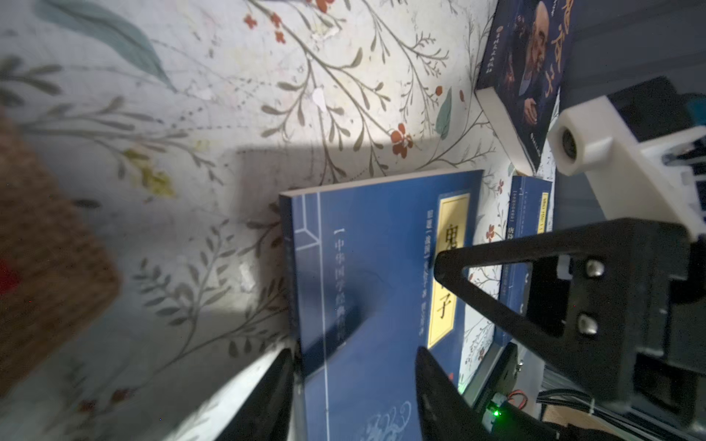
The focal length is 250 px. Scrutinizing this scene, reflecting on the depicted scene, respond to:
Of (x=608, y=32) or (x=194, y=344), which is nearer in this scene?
(x=194, y=344)

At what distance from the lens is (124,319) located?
72 mm

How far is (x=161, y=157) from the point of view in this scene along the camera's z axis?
73 millimetres

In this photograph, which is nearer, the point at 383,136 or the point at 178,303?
the point at 178,303

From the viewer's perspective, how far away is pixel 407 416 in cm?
14.2

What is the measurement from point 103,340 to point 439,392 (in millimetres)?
96

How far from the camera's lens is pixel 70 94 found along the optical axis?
0.060 metres

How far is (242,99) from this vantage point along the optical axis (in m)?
0.085

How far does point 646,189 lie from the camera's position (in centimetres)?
11.3

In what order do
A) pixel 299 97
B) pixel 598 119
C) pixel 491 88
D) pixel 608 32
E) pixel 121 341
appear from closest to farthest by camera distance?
1. pixel 121 341
2. pixel 299 97
3. pixel 598 119
4. pixel 491 88
5. pixel 608 32

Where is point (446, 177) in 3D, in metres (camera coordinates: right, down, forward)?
(0.050, -0.021, 0.130)

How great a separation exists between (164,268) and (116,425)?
1.79 inches

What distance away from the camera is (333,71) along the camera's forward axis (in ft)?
0.352

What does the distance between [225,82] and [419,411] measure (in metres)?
0.125

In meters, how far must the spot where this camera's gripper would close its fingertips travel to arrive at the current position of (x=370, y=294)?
0.024

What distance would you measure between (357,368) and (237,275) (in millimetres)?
63

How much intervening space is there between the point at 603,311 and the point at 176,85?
0.159 m

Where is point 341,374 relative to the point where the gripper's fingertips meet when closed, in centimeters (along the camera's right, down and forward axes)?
(-0.5, 0.9, 0.7)

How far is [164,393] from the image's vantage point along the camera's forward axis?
0.266 ft

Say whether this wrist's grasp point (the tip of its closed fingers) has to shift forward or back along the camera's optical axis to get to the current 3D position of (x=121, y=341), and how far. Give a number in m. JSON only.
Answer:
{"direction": "back", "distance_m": 0.023}

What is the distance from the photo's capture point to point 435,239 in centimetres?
13.2

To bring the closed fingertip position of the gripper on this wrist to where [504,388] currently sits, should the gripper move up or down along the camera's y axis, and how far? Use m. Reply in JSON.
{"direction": "down", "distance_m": 0.153}

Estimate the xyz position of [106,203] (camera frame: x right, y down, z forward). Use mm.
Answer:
(-66, -4, 67)

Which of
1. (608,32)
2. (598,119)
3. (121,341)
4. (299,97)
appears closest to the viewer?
(121,341)

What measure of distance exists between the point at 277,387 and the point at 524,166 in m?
0.295

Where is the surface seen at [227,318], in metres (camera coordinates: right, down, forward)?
(-0.046, 0.034, 0.091)

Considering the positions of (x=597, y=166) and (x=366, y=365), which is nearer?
(x=366, y=365)
